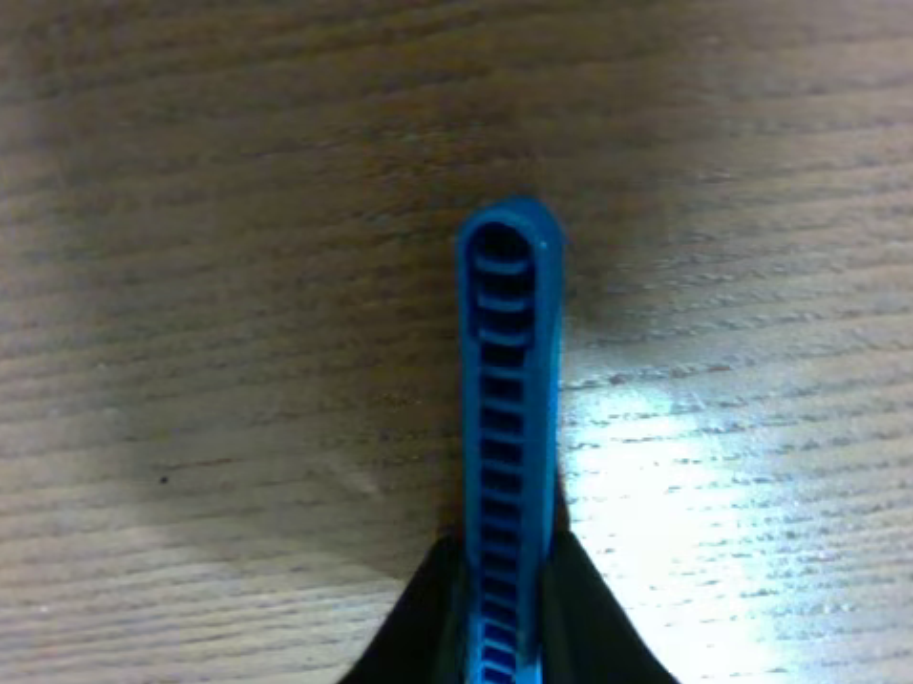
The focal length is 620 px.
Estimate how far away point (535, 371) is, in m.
0.074
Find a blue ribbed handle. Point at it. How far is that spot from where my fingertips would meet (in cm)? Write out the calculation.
Where the fingertips would meet: pixel (483, 565), depth ≈ 9.5 cm
Blue ribbed handle: pixel (509, 247), depth ≈ 7.2 cm
Forward = object depth − fingertip depth = 7.2 − 9.5 = -2.3 cm
Right of the fingertips ≈ 0.3 cm
Down from the fingertips ≈ -4.5 cm
Straight-line distance = √(forward² + right² + down²) = √((-2.3)² + 0.3² + (-4.5)²) = 5.1 cm
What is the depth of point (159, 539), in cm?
9.2
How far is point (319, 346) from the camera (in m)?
0.081
